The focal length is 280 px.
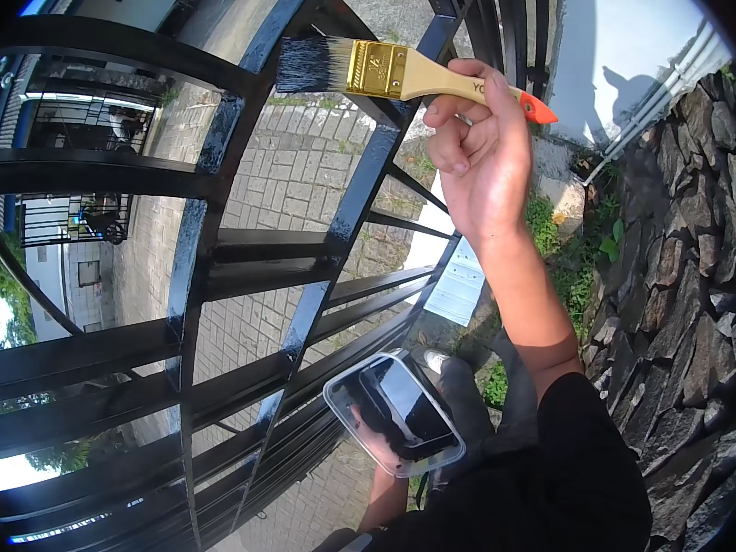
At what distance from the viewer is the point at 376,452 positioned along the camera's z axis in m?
0.322

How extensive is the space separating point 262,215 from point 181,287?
177.8 centimetres

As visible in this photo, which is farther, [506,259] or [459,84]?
[506,259]

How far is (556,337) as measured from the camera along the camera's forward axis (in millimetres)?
250

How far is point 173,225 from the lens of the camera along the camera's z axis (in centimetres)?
250.2

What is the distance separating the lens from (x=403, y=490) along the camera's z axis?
0.342 m

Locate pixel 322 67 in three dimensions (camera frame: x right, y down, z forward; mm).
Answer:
(-26, -121, 130)

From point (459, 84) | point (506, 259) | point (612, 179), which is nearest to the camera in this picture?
point (459, 84)

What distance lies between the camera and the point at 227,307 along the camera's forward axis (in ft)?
6.714

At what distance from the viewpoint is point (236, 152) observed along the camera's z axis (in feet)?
0.512

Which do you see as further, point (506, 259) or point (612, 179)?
point (612, 179)

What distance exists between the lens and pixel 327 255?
1.193 feet

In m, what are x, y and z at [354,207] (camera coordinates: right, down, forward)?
(-0.017, -0.085, 0.341)

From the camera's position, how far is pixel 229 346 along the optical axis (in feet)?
6.942

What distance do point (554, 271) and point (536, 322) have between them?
1.068 meters

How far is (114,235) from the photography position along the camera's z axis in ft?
10.984

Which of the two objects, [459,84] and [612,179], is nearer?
[459,84]

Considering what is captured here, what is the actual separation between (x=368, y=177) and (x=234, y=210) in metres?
1.979

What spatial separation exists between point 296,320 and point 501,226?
305mm

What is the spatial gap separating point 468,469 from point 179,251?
1.902ft

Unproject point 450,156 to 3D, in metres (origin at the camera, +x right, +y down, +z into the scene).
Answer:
(0.058, -0.083, 0.178)

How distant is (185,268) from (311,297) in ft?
0.685

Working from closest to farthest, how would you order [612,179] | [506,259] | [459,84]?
[459,84] < [506,259] < [612,179]
